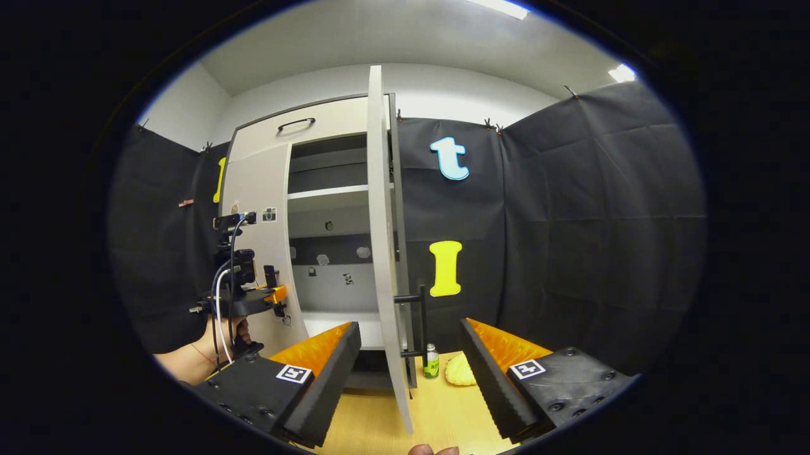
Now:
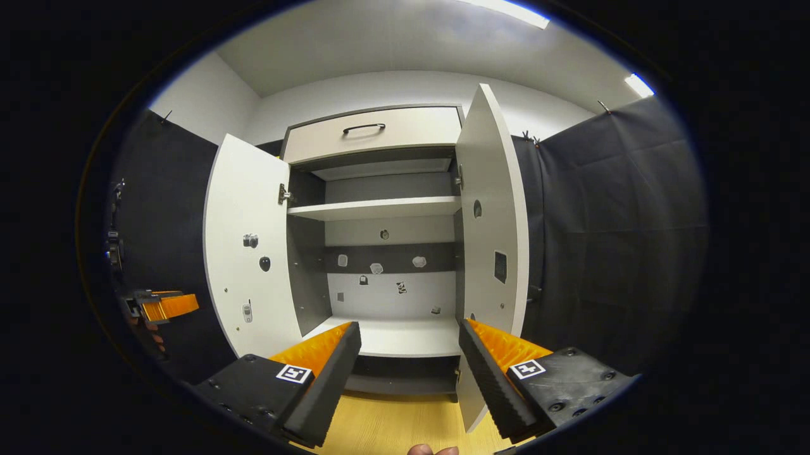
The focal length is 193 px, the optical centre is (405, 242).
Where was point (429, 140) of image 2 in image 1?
[357, 129]
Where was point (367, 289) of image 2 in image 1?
[315, 280]
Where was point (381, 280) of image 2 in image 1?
[328, 272]
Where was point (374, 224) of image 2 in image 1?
[318, 215]
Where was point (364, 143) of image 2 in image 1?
[295, 138]
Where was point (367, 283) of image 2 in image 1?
[315, 274]
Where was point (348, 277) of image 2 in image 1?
[297, 269]
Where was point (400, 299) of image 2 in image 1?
[348, 290]
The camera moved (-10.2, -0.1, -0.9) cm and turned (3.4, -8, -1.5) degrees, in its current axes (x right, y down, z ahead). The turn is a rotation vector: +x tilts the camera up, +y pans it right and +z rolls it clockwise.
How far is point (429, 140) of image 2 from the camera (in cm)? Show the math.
Match in image 1: (357, 129)
Lens distortion: too large to triangulate
Depth by eye ≈ 36.9 cm
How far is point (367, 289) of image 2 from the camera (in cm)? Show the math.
Match in image 1: (315, 280)
Lens distortion: too large to triangulate
Depth by eye ≈ 64.5 cm
